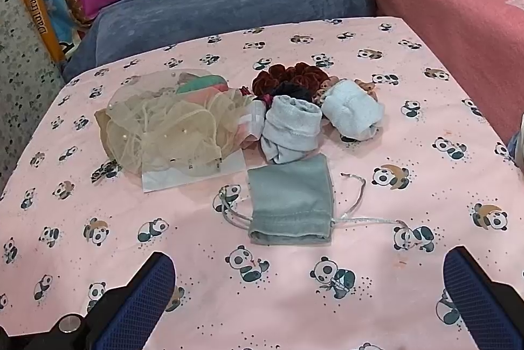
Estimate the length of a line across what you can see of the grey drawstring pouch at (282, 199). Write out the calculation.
True size ≈ 7.3 cm
Opposite edges: (251, 200), (334, 198)
Size in pixels = √((334 − 251)² + (200 − 198)²) = 83 px
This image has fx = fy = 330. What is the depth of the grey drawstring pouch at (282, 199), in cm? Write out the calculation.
Depth = focal length × true size / size in pixels = 330 × 7.3 / 83 = 29.0 cm
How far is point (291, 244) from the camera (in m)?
0.270
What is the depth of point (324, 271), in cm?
25.2
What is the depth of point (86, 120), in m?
0.433
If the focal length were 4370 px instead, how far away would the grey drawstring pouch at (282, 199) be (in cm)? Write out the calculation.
Depth = focal length × true size / size in pixels = 4370 × 7.3 / 83 = 384.3 cm
